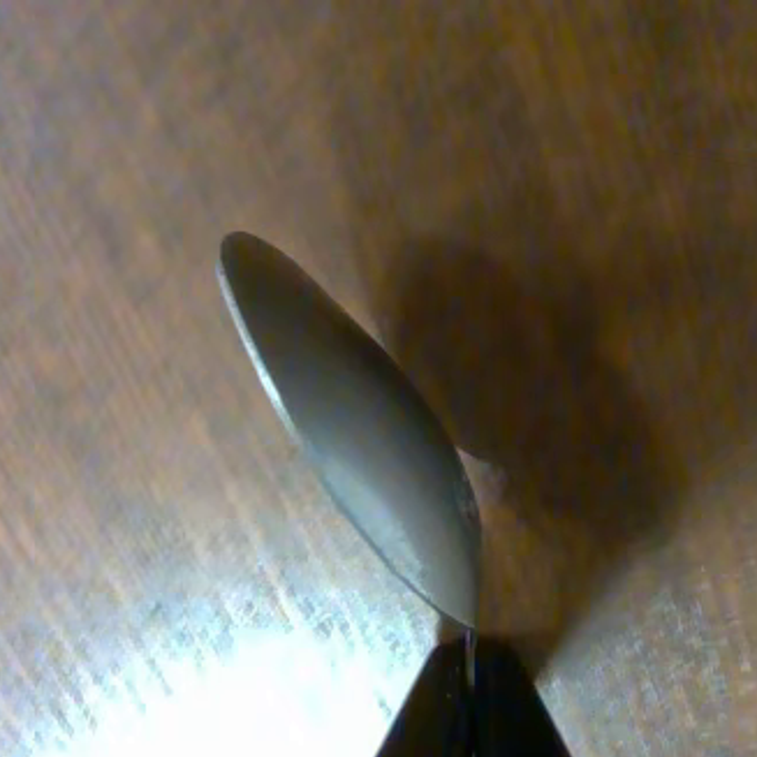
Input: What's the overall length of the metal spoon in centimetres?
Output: approx. 4.4cm
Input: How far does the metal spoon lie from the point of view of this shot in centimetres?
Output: approx. 7.0cm
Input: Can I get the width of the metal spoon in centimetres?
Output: approx. 1.3cm
